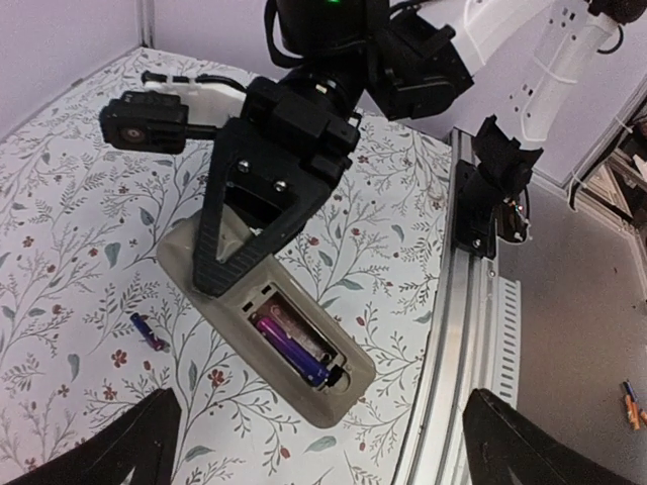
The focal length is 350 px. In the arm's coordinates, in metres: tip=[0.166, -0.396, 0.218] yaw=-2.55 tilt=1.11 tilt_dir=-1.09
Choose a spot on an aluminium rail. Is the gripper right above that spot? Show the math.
Aluminium rail: at (445, 334)
Spot straight below the gripper: (268, 447)
Gap right in the picture ≈ 0.188 m
Gap up in the picture ≈ 0.120 m
Picture right, in the arm's axes = (cos(yaw), sin(yaw)) = (cos(-2.55), sin(-2.55)) = (-0.830, -0.558)
Picture up, in the arm's axes = (-sin(yaw), cos(yaw)) = (0.558, -0.830)
Move = gap right × picture right + gap up × picture up = 0.188 × (-0.830, -0.558) + 0.120 × (0.558, -0.830) = (-0.089, -0.205) m
New position = tip + move = (0.166, -0.396) + (-0.089, -0.205) = (0.077, -0.601) m
Length of the move = √((-0.089)² + (-0.205)²) = 0.223 m
Lined up (within 0.02 m)? 0.223 ≥ 0.02, so no
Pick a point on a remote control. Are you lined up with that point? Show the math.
Remote control: at (235, 315)
Spot straight below the gripper: (268, 447)
Gap right in the picture ≈ -0.031 m
Gap up in the picture ≈ 0.052 m
Picture right, in the arm's axes = (cos(yaw), sin(yaw)) = (cos(-2.55), sin(-2.55)) = (-0.830, -0.558)
Picture up, in the arm's axes = (-sin(yaw), cos(yaw)) = (0.558, -0.830)
Move = gap right × picture right + gap up × picture up = -0.031 × (-0.830, -0.558) + 0.052 × (0.558, -0.830) = (0.055, -0.026) m
New position = tip + move = (0.166, -0.396) + (0.055, -0.026) = (0.221, -0.422) m
Length of the move = √(0.055² + (-0.026)²) = 0.061 m
Lined up (within 0.02 m)? 0.061 ≥ 0.02, so no
